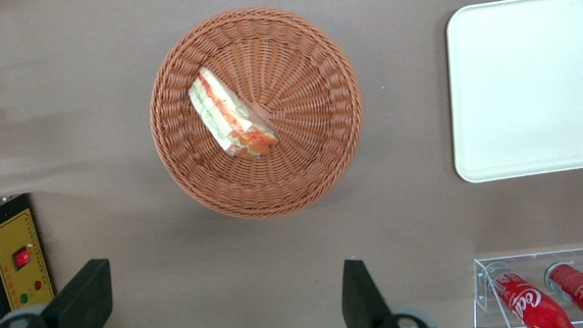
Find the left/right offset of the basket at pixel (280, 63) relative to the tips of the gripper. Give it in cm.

Right by 4.5 centimeters.

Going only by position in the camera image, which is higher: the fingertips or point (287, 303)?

The fingertips.

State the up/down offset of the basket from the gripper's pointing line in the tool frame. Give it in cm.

Up by 9.3 centimeters.

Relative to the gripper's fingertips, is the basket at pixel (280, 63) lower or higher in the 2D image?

Higher.

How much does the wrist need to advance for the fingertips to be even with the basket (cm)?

About 43.2 centimeters.

